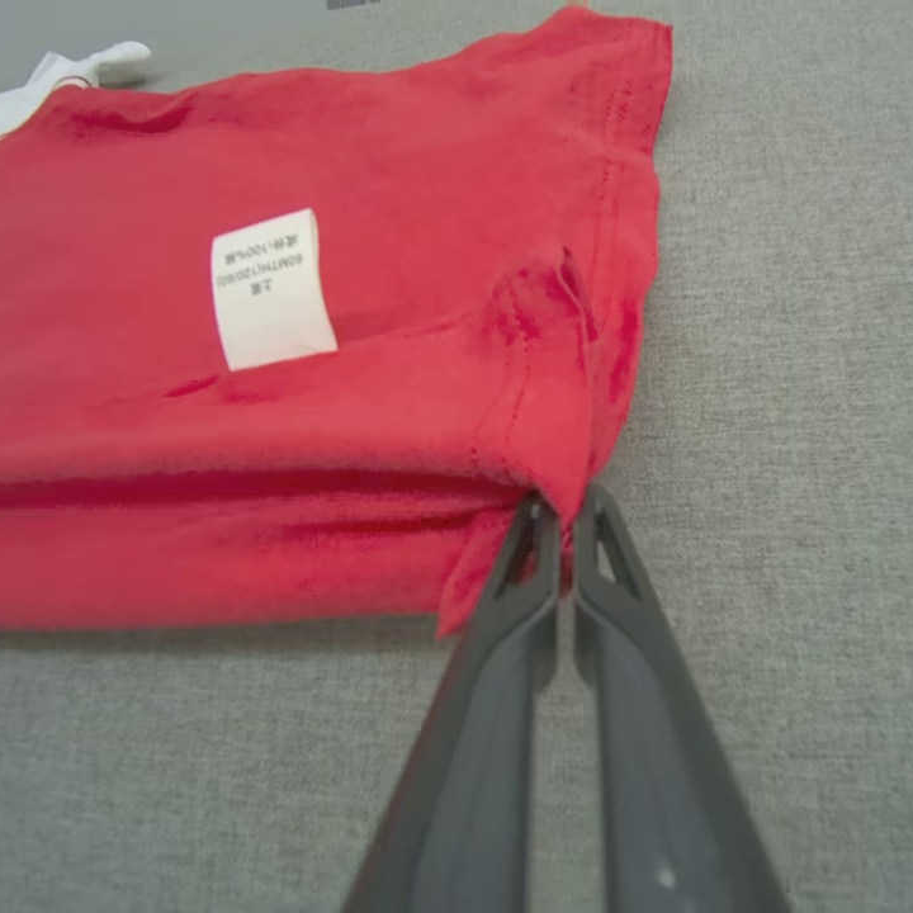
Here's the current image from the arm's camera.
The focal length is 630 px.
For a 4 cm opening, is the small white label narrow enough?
yes
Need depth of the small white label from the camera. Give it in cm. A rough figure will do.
14 cm
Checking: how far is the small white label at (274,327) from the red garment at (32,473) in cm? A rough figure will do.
7 cm
